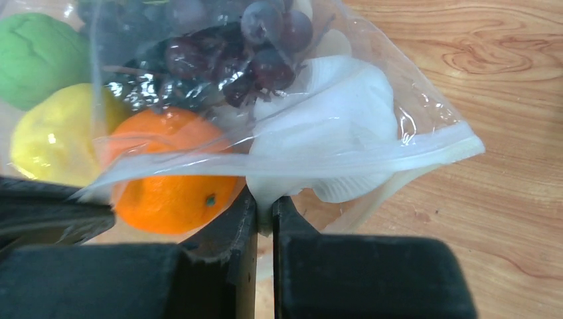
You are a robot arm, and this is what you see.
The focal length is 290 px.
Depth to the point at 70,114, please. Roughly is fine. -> Around 16 cm.
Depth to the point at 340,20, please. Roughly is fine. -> Around 18 cm.
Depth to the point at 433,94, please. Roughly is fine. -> Around 17 cm.
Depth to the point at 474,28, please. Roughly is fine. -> Around 17 cm.
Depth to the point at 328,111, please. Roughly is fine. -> Around 13 cm.
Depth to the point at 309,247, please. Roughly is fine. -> Around 3 cm.
